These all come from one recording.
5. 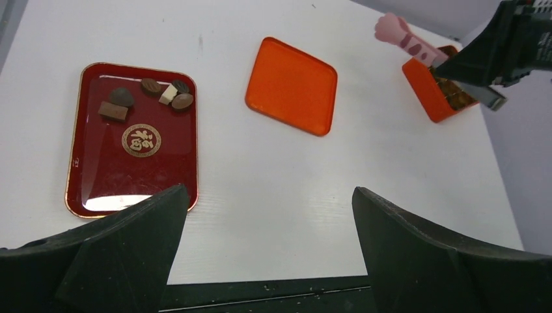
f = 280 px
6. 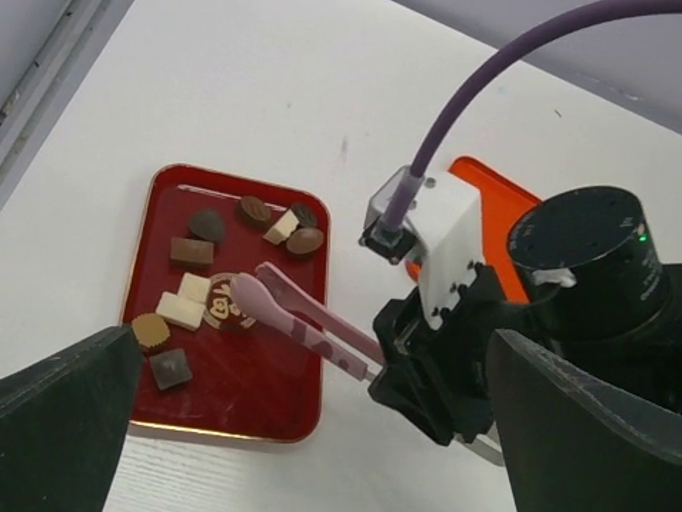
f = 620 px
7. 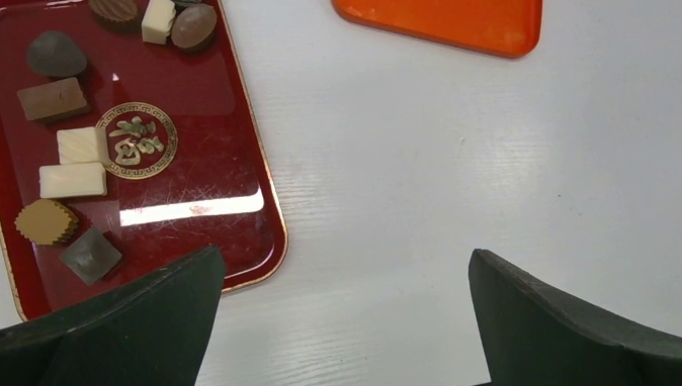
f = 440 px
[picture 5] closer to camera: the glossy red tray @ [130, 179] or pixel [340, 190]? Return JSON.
{"answer": "glossy red tray @ [130, 179]"}
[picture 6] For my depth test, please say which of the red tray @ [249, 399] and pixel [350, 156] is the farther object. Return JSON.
{"answer": "pixel [350, 156]"}
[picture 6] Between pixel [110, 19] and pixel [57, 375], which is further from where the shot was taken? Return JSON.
{"answer": "pixel [110, 19]"}
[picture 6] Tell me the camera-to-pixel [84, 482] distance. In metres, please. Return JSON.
{"answer_m": 0.115}
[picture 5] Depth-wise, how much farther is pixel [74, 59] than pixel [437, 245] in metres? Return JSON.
{"answer_m": 0.364}
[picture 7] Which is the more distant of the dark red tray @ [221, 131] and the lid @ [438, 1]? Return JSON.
{"answer": "lid"}
